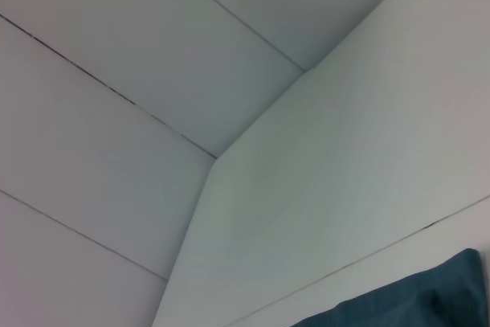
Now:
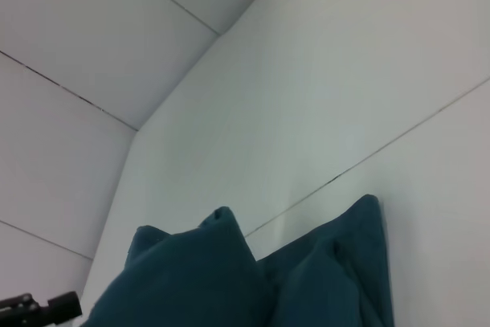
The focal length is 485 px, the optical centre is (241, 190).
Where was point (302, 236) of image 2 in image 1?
[393, 283]
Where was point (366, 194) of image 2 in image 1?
[467, 248]
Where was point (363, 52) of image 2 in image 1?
[463, 99]
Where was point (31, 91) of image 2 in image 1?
[123, 117]
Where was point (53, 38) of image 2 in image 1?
[147, 69]
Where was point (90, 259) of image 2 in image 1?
[165, 279]
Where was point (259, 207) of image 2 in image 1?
[345, 247]
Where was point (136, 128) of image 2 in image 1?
[215, 156]
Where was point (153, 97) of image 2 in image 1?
[233, 127]
